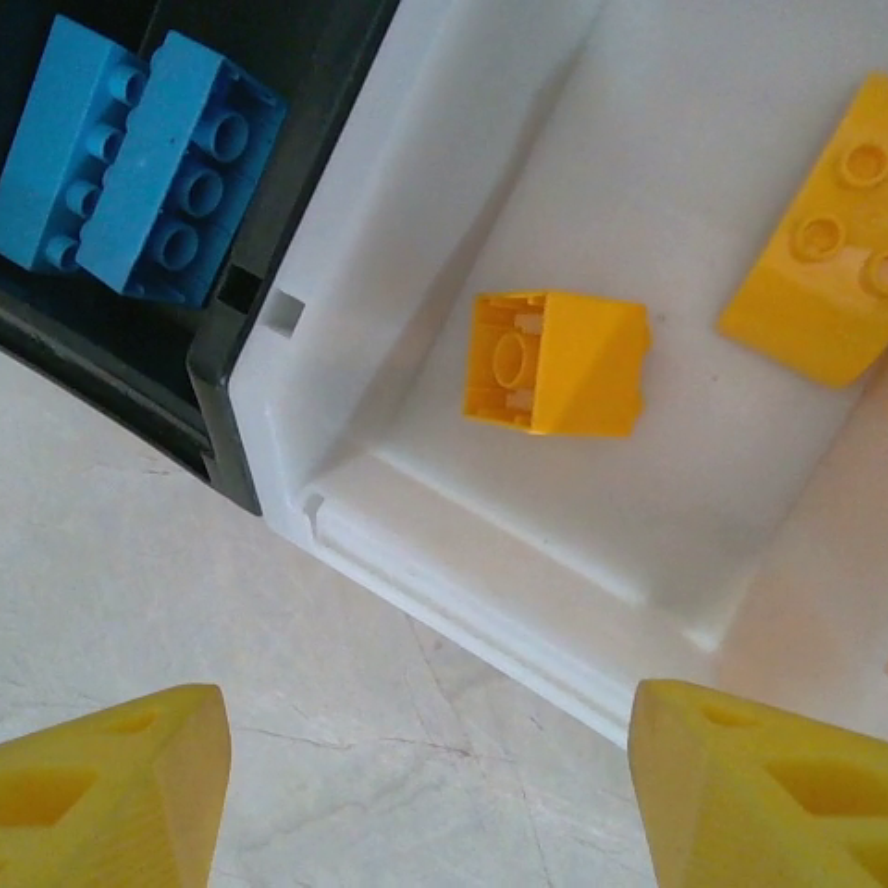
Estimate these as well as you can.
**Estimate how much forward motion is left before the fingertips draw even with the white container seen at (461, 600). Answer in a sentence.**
In the pointing direction, the distance still to close between the jaws and the white container seen at (461, 600) is 5.9 cm.

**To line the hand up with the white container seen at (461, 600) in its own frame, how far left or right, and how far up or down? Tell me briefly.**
You'd move 0.8 cm to the right and 2.7 cm down.

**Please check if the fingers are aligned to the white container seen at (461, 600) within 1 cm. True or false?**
False.

